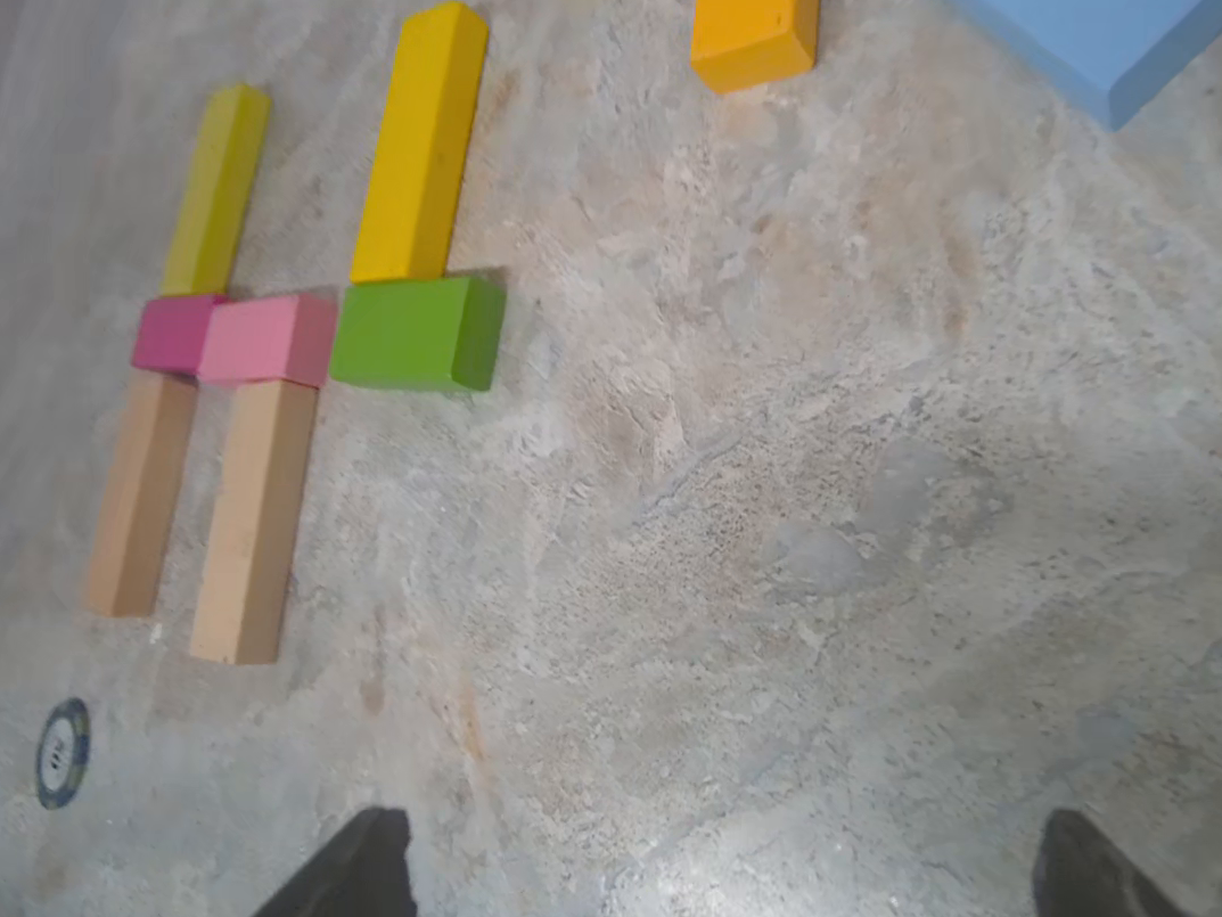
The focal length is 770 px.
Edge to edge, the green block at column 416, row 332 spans 1.3 inches.
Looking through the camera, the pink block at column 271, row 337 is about 10.8 inches away.
